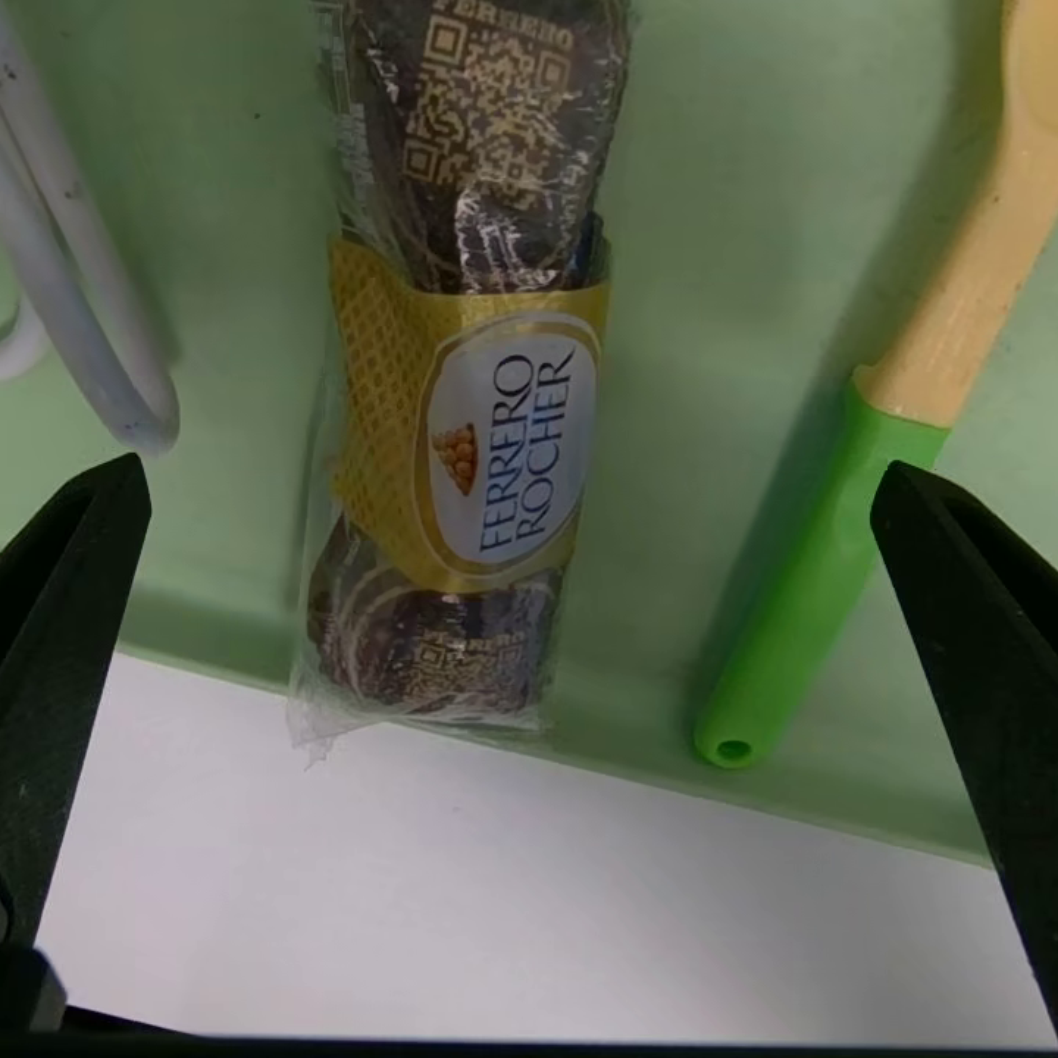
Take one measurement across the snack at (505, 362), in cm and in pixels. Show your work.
True size ≈ 3.5 cm
Opposite edges: (340, 357), (597, 365)
Apparent size = √((597 - 340)² + (365 - 357)²) = 257 px
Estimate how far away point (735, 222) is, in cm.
14.3
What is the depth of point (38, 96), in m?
0.128
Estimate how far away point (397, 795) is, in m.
0.210
